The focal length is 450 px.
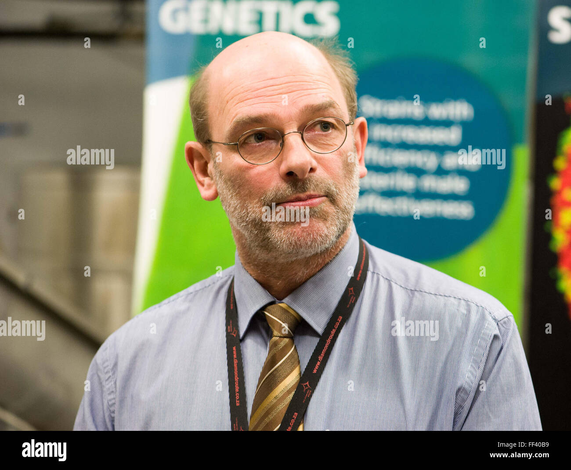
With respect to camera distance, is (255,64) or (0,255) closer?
(255,64)

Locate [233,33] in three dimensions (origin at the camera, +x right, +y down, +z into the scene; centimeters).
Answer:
(-23, -90, 202)

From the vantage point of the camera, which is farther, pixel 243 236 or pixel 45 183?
pixel 45 183

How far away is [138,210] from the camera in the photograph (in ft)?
8.73

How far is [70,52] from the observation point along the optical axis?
265 cm

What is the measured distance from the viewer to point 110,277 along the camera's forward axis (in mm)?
2596

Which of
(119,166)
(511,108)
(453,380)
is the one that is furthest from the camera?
(119,166)

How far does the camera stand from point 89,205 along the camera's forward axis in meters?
2.72

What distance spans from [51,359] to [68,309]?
0.94ft

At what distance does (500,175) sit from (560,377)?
94 cm

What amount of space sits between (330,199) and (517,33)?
1.37 meters

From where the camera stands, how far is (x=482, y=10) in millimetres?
2033

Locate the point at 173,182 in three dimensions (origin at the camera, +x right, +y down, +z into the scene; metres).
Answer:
(-0.51, -0.24, 2.08)

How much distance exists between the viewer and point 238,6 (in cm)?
203

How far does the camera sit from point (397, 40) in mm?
2047

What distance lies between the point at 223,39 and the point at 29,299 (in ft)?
5.83

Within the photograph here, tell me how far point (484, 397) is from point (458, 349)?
0.48 feet

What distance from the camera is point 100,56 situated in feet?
8.53

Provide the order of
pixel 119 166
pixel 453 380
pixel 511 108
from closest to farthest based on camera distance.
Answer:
pixel 453 380, pixel 511 108, pixel 119 166

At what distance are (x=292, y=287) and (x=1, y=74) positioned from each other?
2.15m

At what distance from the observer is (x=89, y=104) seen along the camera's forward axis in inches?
104

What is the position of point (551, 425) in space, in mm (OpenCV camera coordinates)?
(1161, 832, 1978)
